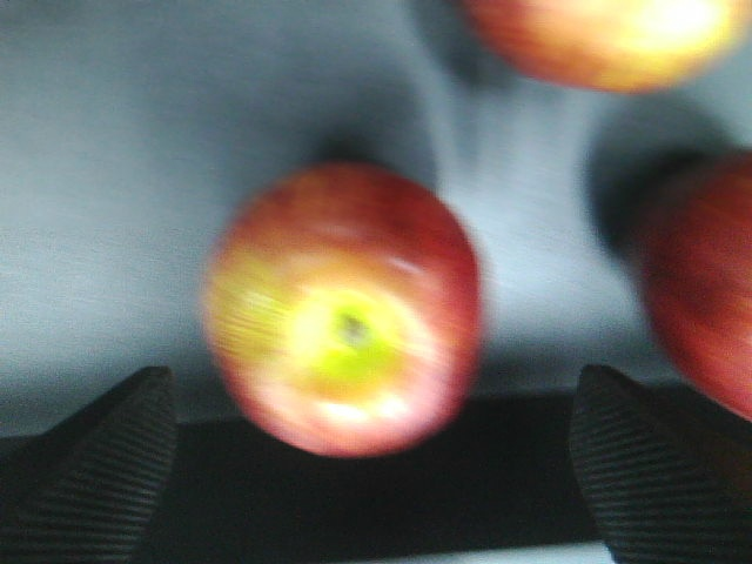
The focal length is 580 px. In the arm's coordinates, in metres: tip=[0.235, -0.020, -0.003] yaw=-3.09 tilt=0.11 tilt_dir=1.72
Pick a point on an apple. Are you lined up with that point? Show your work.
Apple: at (343, 290)
Spot straight below the gripper: (374, 372)
Gap right in the picture ~ -0.007 m
Gap up in the picture ~ 0.019 m
Picture right, in the arm's axes = (cos(yaw), sin(yaw)) = (cos(-3.09), sin(-3.09)) = (-0.999, -0.052)
Picture up, in the arm's axes = (-sin(yaw), cos(yaw)) = (0.052, -0.999)
Move = gap right * picture right + gap up * picture up = -0.007 * (-0.999, -0.052) + 0.019 * (0.052, -0.999) = (0.008, -0.019) m
Target = tip + move = (0.235, -0.020) + (0.008, -0.019) = (0.243, -0.039) m
Length of the move = sqrt(0.008**2 + (-0.019)**2) = 0.021 m
Lined up (within 0.02 m)? 0.021 >= 0.02, so no
